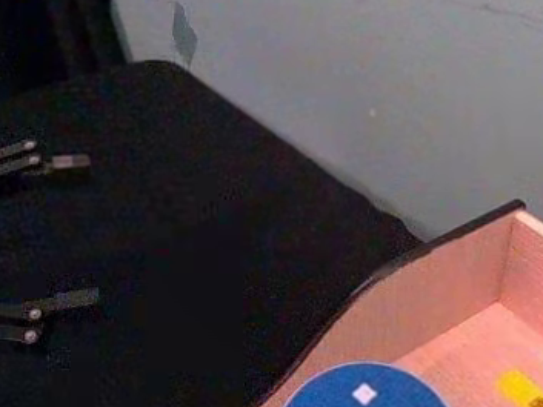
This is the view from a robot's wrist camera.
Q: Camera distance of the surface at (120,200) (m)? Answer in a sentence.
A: It's about 0.541 m away.
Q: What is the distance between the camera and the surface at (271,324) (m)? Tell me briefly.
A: Somewhere near 0.401 m.
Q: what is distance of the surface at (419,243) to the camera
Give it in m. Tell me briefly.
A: Approximately 0.458 m.
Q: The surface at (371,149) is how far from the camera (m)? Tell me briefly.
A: 0.485 m or so.
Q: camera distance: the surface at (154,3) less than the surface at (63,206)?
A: no
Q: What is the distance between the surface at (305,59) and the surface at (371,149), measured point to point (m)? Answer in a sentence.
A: My estimate is 0.099 m.
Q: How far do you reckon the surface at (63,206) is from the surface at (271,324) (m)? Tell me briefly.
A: 0.240 m or so.
